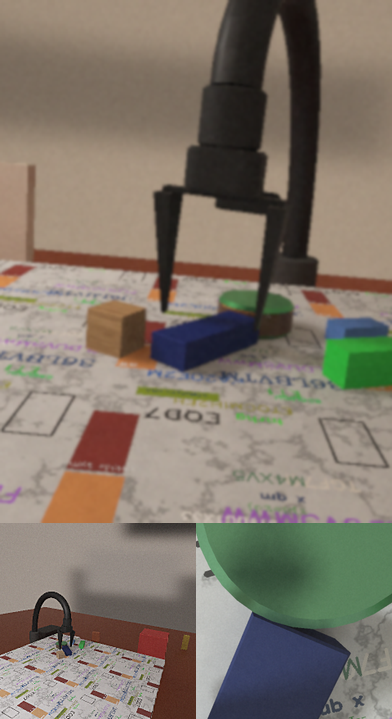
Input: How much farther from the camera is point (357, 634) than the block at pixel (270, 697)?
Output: 2.8 centimetres
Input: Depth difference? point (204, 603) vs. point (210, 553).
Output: 3.5 centimetres
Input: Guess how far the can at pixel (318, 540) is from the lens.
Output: 9.1 centimetres
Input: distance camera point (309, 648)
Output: 10.5 centimetres
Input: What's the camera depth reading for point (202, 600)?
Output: 12.5 centimetres
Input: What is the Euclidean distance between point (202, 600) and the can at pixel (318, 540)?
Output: 6.3 centimetres
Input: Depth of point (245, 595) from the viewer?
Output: 9.2 centimetres
